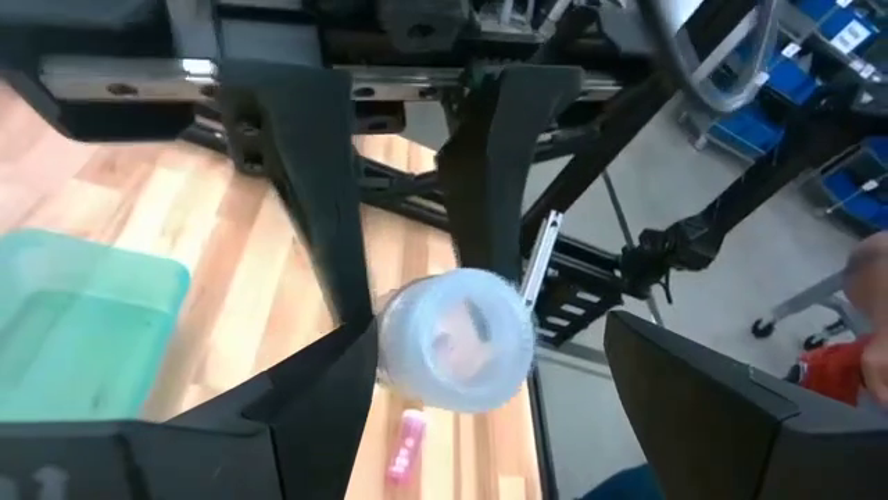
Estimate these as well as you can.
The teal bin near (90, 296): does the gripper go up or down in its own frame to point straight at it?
down
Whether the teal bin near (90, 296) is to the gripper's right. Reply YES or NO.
NO
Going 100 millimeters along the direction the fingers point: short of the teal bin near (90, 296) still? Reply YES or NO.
YES
